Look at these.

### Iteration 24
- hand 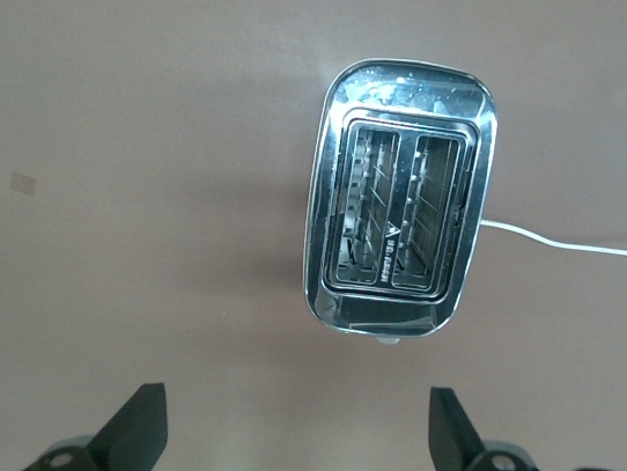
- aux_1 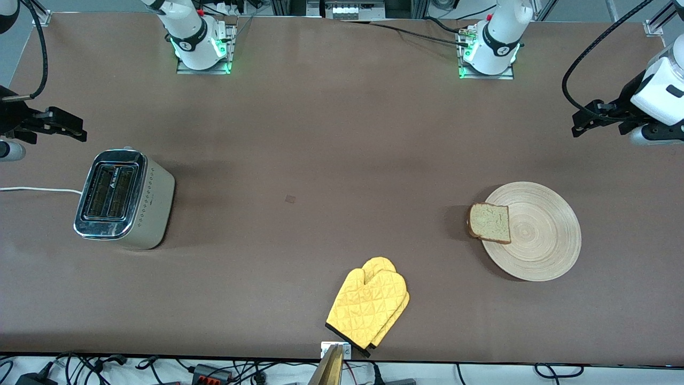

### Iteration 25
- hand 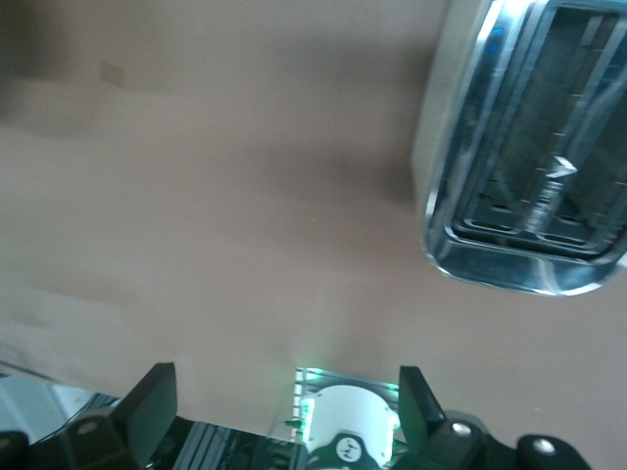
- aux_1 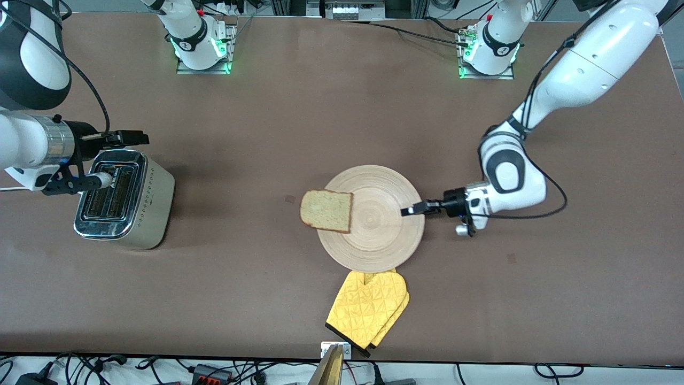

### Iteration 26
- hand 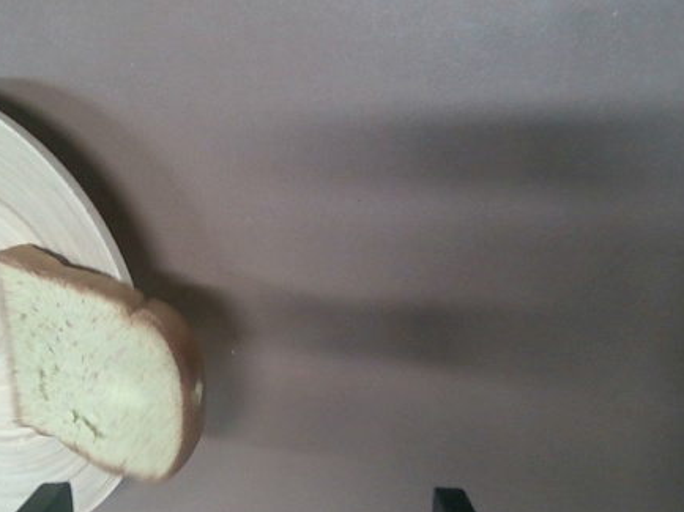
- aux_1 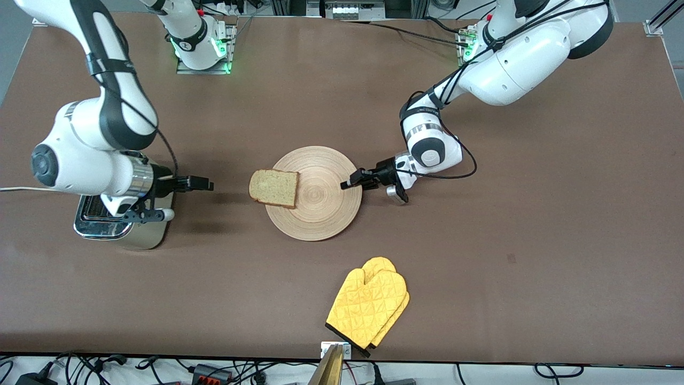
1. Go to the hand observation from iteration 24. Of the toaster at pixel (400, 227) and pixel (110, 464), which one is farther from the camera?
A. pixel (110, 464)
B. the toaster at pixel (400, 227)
B
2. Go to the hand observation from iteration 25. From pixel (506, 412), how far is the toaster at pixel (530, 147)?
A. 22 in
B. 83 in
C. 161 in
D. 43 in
A
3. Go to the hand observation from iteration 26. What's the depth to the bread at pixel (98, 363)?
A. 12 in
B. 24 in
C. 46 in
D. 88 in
A
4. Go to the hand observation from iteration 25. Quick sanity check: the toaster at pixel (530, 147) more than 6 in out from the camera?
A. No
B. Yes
B
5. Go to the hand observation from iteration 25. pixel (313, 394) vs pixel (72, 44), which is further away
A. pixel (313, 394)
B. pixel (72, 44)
A
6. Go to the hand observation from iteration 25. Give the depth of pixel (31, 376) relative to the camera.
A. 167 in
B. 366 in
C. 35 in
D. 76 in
C
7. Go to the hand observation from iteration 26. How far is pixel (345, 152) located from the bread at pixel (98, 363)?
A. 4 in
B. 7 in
B
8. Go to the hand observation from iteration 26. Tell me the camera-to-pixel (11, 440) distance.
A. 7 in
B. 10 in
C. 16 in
C
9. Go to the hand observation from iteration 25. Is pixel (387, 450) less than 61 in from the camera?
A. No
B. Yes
B
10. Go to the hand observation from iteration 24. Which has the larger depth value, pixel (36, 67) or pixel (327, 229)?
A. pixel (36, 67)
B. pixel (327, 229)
A
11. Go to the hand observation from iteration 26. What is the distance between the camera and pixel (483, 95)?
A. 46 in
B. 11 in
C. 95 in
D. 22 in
B
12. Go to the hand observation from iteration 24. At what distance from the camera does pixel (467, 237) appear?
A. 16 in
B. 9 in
A
